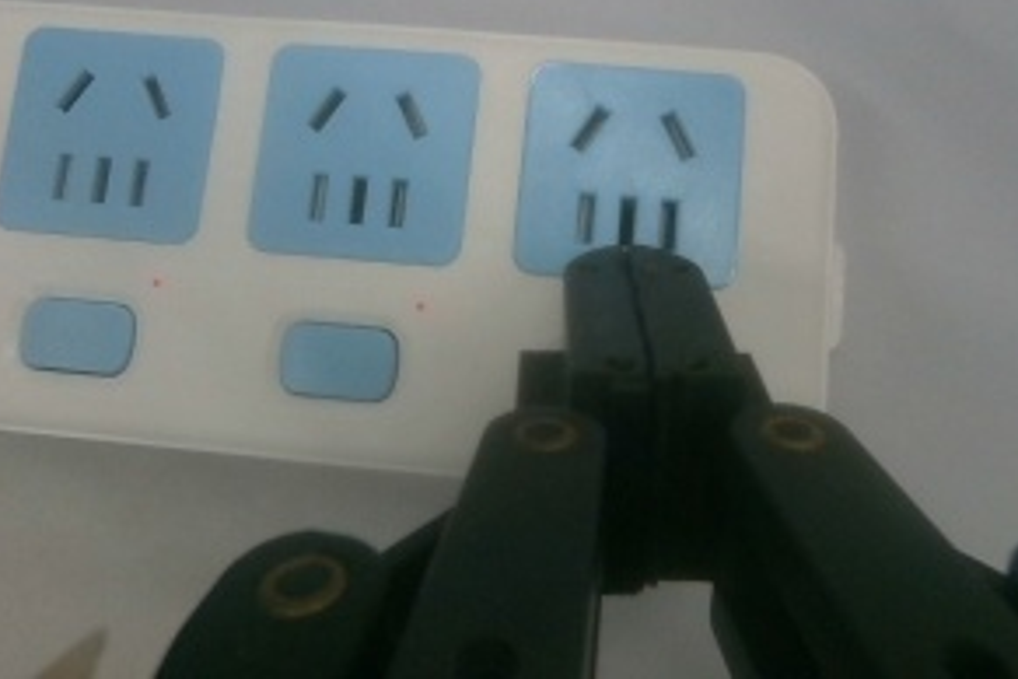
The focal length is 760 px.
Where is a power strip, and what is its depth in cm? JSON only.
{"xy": [208, 232], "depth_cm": 11.9}
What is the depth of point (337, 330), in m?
0.117
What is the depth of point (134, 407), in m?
0.117
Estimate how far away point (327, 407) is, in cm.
11.6
